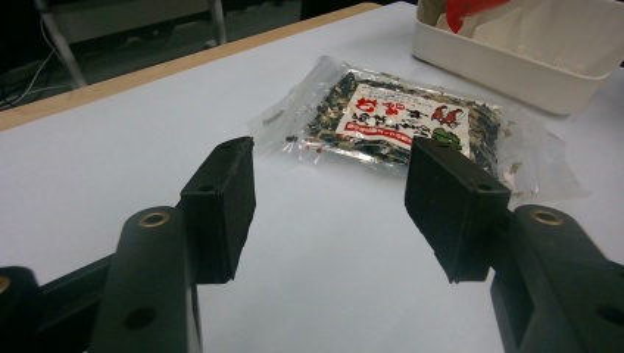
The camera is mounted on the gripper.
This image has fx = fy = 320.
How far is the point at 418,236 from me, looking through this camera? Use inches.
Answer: 9.2
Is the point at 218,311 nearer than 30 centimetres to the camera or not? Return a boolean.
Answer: True
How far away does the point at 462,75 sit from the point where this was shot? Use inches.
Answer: 16.2
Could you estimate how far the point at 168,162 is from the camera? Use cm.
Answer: 27.6
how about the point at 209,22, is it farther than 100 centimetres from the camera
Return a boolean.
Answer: True
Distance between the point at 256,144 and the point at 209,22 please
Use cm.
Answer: 228.4
